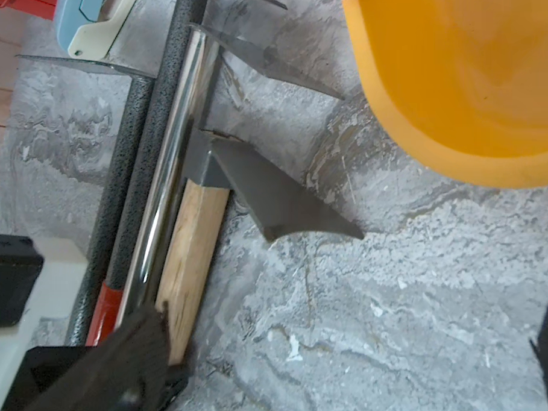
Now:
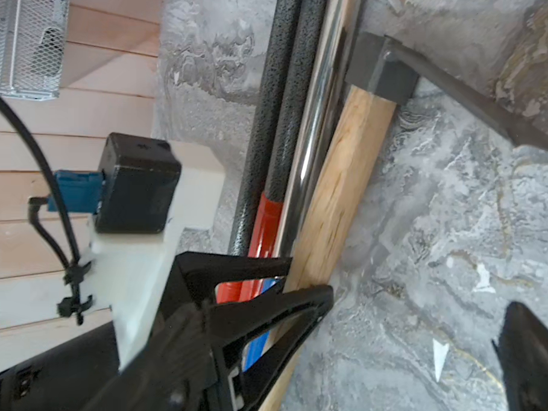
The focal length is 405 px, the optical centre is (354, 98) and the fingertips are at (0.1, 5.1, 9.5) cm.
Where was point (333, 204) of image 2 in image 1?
[177, 288]
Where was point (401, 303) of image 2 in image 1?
[230, 381]
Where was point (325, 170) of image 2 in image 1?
[169, 256]
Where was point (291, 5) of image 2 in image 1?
[142, 94]
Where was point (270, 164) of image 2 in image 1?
[113, 251]
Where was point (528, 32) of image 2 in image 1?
[328, 134]
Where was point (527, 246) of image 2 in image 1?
[324, 315]
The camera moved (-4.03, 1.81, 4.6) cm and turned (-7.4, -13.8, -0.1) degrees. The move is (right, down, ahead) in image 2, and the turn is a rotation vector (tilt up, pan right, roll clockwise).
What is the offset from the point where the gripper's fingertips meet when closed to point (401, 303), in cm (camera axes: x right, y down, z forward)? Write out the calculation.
Match in image 1: (230, 381)
Lens distortion: small
Without the rotation = (230, 381) rotated by (7.4, 13.8, 0.1) degrees = (336, 300)
Shift in x = 336 - 401 = -65 px
Pixels from centre = 336 - 354 = -18 px
Depth = (focal length × move right - pixels from centre × move ahead) / shift = (405 × (-4.03) - (-18) × 4.6) / (-65) = (-1632.15 - (-82.8)) / (-65) = -1549.35 / (-65) = 23.8 cm
Right of the camera ≈ 2.8 cm
Down from the camera ≈ 11.3 cm
From the fingertips = (right, down, depth) - fingertips = (2.8, 11.3, 23.8) - (0.1, 5.1, 9.5) = (2.7, 6.2, 14.3) cm
Between the fingers? no
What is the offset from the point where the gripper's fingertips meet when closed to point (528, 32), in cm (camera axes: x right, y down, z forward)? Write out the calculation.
Match in image 1: (328, 134)
Lens distortion: small
Without the rotation = (328, 134) rotated by (7.4, 13.8, 0.1) degrees = (426, 82)
Shift in x = 426 - 528 = -102 px
Pixels from centre = 426 - 354 = 72 px
Depth = (focal length × move right - pixels from centre × move ahead) / shift = (405 × (-4.03) - 72 × 4.6) / (-102) = (-1632.15 - 331.2) / (-102) = -1963.35 / (-102) = 19.2 cm
Right of the camera ≈ 8.3 cm
Down from the camera ≈ -2.9 cm
From the fingertips = (right, down, depth) - fingertips = (8.3, -2.9, 19.2) - (0.1, 5.1, 9.5) = (8.2, -8.0, 9.7) cm
Between the fingers? no
